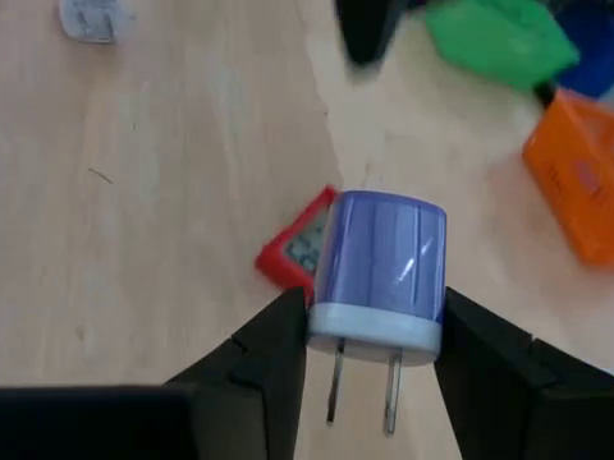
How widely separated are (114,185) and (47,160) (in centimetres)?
2.9

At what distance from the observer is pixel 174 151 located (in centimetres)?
22.0

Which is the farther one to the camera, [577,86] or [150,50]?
[577,86]

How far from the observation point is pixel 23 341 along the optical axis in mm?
149

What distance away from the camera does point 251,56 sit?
0.294 meters

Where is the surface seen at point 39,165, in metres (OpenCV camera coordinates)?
(-0.115, -0.028, 0.187)

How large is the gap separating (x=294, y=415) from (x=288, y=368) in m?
0.017

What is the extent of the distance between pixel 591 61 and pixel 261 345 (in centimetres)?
286.4

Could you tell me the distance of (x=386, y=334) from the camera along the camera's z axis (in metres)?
0.084

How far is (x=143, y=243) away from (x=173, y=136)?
68 millimetres

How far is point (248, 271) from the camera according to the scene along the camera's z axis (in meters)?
0.199

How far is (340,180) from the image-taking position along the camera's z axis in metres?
0.259

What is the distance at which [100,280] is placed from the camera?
0.170 m

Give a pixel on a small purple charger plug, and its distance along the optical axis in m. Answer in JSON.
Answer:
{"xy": [381, 262], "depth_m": 0.088}

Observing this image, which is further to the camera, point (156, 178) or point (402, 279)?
point (156, 178)

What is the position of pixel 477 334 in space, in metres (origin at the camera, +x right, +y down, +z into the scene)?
(0.032, 0.019, 0.076)

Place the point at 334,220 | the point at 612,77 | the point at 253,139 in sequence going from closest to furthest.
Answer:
1. the point at 334,220
2. the point at 253,139
3. the point at 612,77

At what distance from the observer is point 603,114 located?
369mm
